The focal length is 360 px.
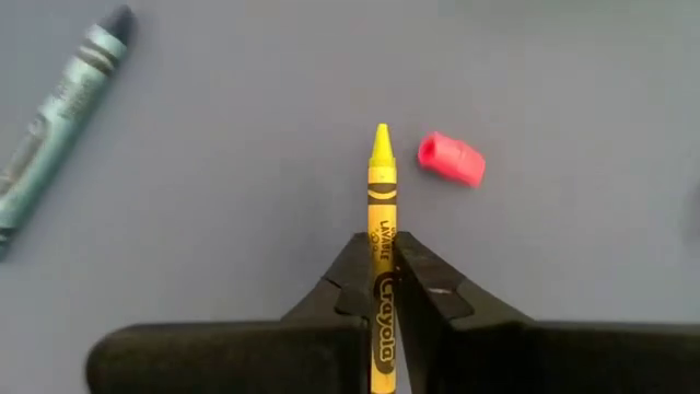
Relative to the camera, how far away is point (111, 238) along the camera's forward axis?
0.369ft

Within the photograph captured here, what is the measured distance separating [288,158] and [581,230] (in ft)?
0.360

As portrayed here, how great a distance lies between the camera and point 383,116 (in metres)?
0.122

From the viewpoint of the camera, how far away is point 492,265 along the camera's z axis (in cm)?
12.6

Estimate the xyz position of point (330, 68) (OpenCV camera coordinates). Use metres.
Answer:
(-0.006, -0.044, 0.120)

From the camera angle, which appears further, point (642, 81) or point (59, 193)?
point (642, 81)

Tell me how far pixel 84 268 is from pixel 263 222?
58mm

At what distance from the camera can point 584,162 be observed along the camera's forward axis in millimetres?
130

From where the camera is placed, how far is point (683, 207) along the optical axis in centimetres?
13.5

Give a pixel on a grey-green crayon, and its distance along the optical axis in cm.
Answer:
(60,104), 11.0 cm

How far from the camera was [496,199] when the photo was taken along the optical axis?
0.415ft

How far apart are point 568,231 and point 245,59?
0.424 ft

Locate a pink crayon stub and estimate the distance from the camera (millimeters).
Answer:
(451, 161), 116 millimeters

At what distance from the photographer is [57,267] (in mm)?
111

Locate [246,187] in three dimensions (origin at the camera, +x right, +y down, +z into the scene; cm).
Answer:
(-3.4, -0.3, 11.7)

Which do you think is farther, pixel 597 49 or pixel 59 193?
pixel 597 49

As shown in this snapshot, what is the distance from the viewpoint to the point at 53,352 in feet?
0.362

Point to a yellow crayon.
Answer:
[381, 192]

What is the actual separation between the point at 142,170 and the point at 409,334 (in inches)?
3.76
